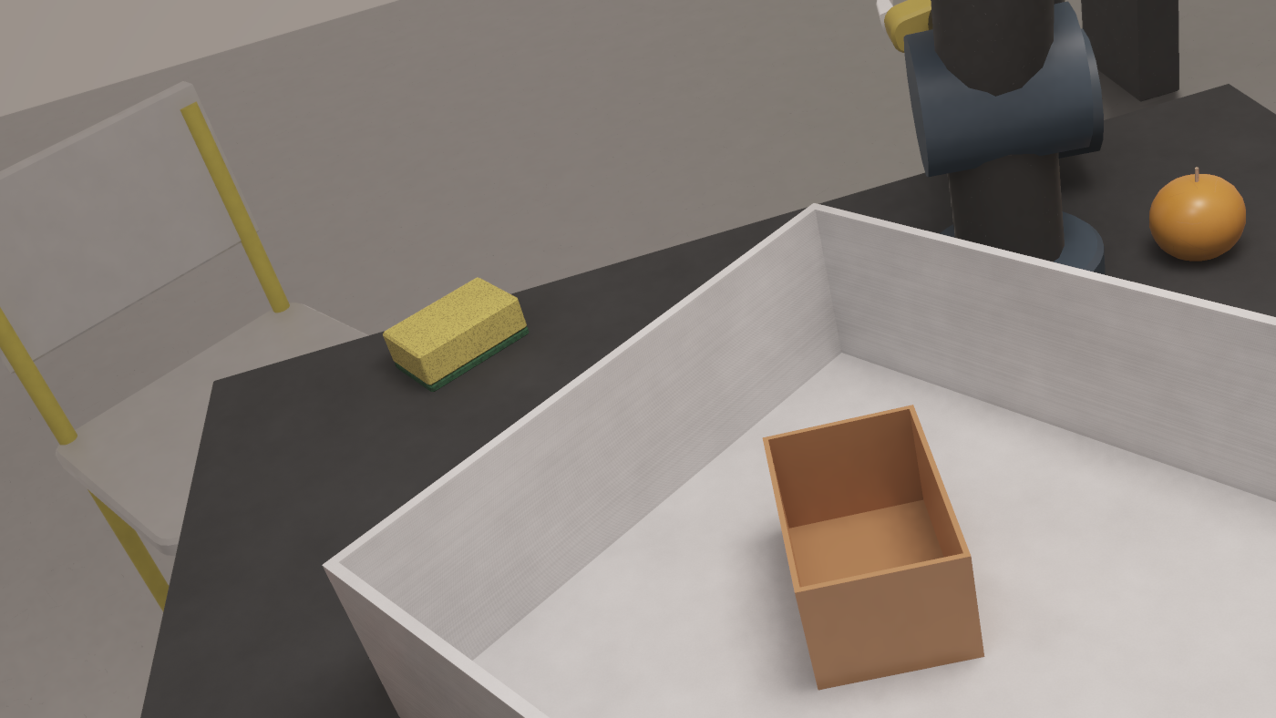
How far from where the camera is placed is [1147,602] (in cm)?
68.3

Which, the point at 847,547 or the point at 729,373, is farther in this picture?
the point at 729,373

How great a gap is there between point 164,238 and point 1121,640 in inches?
64.35

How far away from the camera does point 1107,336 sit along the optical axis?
74.1cm

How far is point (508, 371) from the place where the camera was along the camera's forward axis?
1020 mm

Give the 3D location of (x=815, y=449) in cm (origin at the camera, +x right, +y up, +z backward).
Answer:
(10.2, -5.2, -75.7)

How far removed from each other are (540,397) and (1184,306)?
46.4 centimetres

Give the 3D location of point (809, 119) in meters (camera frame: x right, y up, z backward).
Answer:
(0.432, 0.602, -3.299)

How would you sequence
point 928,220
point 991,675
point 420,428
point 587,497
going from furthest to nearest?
point 928,220 → point 420,428 → point 587,497 → point 991,675

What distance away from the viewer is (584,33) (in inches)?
166.04

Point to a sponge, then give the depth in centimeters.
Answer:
(456, 333), 101.6 centimeters

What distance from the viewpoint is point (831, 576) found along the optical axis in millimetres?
748

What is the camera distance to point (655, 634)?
748 mm

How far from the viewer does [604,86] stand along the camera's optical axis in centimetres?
380.9

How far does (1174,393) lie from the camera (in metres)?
0.728

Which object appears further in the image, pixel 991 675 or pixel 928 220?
pixel 928 220

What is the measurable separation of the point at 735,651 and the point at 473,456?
0.180 meters

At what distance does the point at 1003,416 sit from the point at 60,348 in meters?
2.937
